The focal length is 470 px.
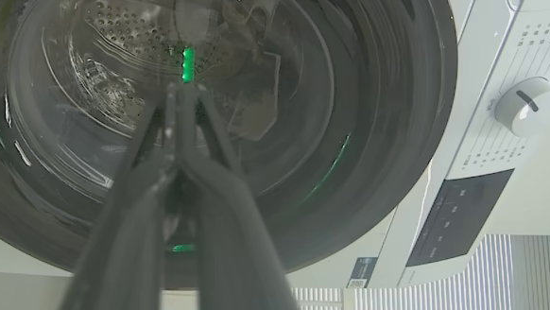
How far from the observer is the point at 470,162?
54.5cm

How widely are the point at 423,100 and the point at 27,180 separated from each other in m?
0.39

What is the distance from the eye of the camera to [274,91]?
1.535 feet

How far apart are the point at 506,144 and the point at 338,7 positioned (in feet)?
0.90

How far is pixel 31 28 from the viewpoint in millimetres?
368

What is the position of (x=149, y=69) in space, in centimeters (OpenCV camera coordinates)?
(-12.5, -8.5, 45.3)

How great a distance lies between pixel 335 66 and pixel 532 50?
0.18 meters

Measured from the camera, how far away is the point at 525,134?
0.51 meters

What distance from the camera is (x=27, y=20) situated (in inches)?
14.11

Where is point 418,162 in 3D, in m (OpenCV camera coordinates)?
(0.130, 0.004, 0.467)

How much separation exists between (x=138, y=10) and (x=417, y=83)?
0.25 metres

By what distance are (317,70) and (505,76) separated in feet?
0.57

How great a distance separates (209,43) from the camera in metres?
0.43

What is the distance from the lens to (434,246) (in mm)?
656

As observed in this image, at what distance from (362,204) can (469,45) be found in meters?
0.18

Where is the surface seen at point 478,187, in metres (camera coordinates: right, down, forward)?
(0.227, 0.033, 0.586)

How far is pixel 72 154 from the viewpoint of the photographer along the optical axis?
484 mm

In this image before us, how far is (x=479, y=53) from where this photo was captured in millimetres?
436
